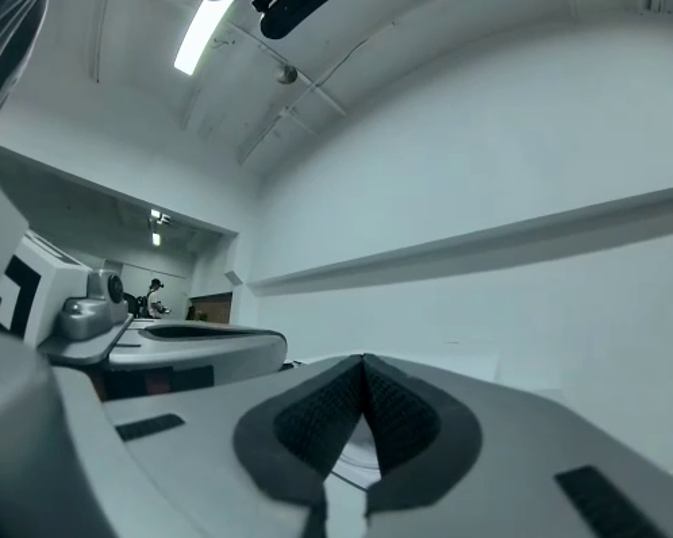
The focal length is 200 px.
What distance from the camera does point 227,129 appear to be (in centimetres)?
214.6

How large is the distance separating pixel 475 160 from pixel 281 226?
5.866 ft

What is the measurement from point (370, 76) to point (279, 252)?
1.854 meters

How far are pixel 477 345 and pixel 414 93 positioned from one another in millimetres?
1739

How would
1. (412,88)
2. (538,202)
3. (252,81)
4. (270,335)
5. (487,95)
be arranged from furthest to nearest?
(252,81) > (412,88) > (487,95) > (538,202) > (270,335)

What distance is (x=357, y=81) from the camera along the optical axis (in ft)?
4.684

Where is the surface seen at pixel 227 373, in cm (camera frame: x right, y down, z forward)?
(-6.2, 5.9, 10.4)

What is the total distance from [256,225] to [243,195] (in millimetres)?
460

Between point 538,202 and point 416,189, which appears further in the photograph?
point 416,189

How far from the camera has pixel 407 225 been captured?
1039 mm

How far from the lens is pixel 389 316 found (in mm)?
1166

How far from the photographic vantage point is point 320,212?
64.18 inches

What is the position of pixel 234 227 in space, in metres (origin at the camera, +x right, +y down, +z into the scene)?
(-1.313, -0.514, 2.494)

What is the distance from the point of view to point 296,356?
1.733 meters

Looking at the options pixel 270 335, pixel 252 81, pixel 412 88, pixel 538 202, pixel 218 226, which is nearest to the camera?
pixel 270 335

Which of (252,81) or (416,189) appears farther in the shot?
(252,81)

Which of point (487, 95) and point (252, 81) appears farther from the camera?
point (252, 81)

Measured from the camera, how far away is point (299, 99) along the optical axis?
5.227 feet

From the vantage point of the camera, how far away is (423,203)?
0.987m

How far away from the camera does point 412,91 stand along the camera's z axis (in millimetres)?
1181

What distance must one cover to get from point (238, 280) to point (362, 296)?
182.2cm

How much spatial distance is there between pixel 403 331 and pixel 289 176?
204.9 cm

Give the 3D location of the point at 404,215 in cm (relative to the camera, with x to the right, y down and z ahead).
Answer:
(37.4, -29.6, 106.2)
